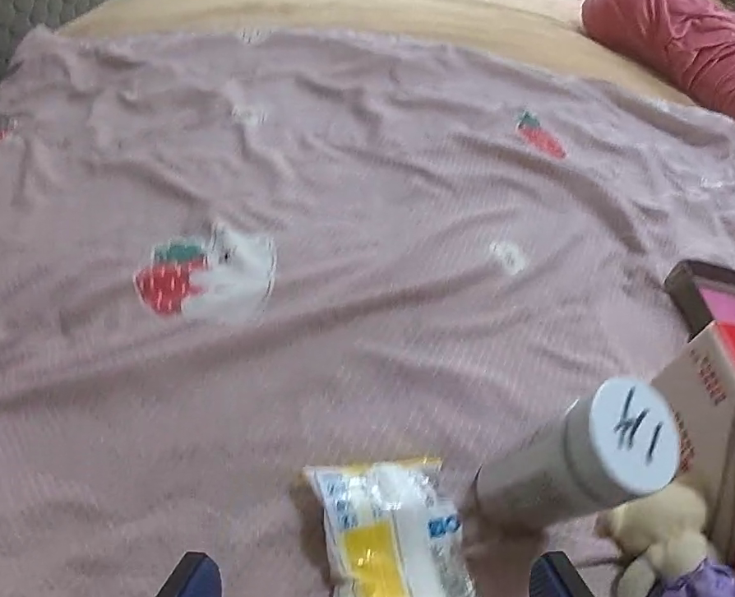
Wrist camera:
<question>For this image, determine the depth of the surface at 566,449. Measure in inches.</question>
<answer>I'd estimate 7.2 in.</answer>
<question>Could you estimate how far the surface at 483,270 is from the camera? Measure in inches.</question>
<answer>14.1 in from the camera.</answer>
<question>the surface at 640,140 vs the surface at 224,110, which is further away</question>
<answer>The surface at 640,140 is the farther one.</answer>
